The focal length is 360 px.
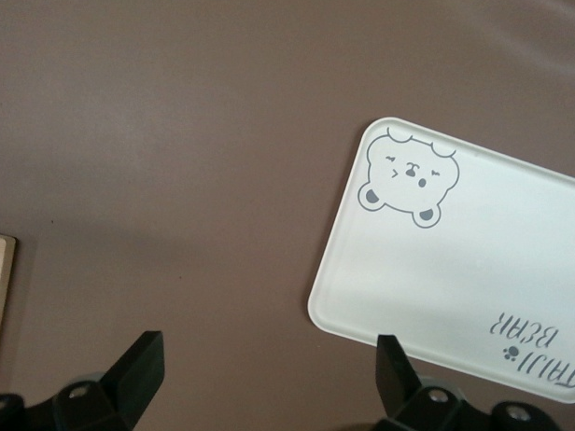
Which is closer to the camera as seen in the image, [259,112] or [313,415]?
[259,112]

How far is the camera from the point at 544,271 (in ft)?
1.447

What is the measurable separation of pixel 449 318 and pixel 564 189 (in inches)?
8.32

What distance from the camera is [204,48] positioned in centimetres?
42.1

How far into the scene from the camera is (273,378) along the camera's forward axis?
0.451m

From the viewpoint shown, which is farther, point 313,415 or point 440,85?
point 313,415

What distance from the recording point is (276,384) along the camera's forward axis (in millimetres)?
452

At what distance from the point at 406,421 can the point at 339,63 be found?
1.334 feet

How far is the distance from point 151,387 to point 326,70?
38.3 cm

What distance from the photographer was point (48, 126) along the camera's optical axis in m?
0.427

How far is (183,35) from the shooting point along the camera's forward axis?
0.420 meters

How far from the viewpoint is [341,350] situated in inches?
17.67

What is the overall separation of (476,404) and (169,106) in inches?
20.90

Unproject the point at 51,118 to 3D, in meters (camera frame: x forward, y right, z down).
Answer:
(0.427, -0.277, -0.115)

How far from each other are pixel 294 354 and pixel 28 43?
48.4 centimetres

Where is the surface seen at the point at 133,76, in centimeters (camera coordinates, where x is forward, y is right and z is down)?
(42.3, -17.9, -16.2)

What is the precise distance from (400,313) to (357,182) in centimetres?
17.1

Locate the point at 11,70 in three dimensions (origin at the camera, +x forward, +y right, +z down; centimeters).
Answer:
(42.2, -31.9, -16.8)

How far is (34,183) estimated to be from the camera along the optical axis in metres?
0.432

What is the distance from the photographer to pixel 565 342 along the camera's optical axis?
0.448m
